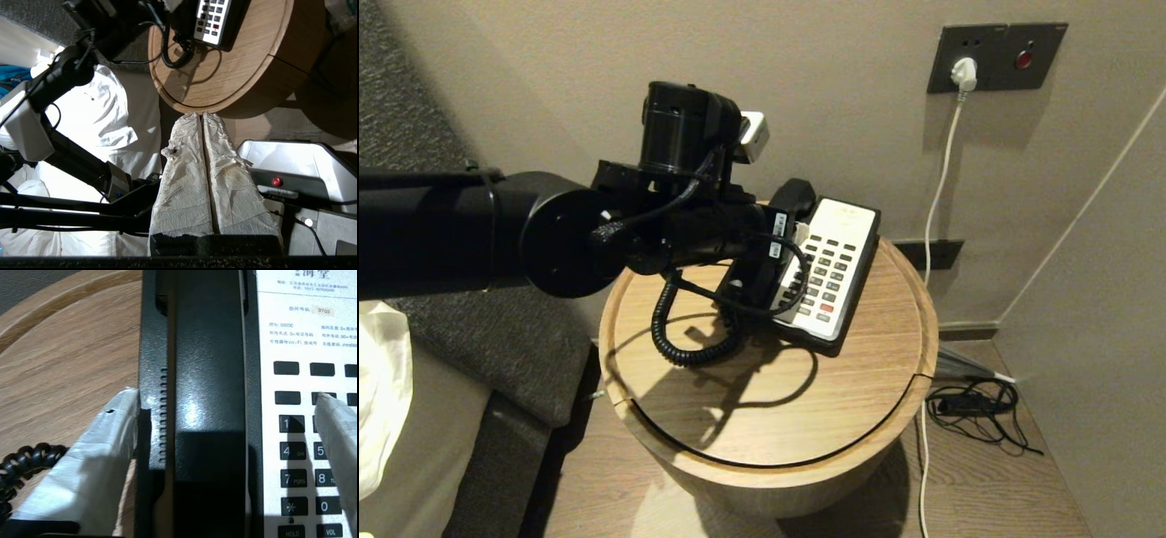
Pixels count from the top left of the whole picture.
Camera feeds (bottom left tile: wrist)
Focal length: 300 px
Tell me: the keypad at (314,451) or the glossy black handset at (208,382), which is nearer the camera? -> the glossy black handset
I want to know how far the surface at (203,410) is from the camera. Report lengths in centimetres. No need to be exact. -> 14 cm
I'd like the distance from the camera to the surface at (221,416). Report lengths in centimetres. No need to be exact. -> 14 cm
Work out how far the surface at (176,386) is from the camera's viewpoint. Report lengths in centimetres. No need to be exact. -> 14 cm
